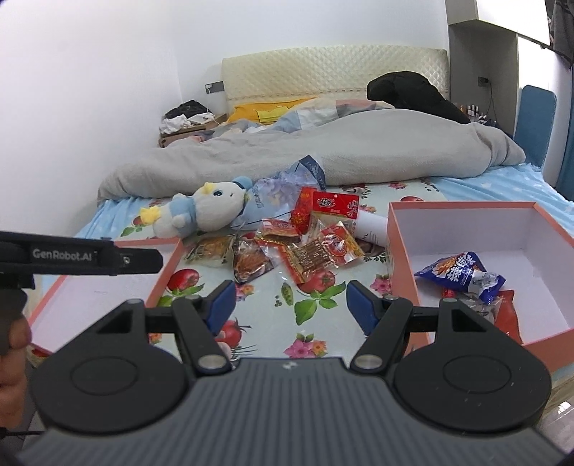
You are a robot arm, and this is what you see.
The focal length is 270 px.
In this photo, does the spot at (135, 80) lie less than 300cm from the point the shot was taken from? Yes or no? yes
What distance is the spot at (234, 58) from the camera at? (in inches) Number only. 71.2
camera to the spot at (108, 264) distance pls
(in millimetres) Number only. 115
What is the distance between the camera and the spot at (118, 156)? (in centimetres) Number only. 136.5
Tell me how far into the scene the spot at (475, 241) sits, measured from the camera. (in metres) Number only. 0.431
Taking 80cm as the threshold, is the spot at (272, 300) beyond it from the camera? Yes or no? no
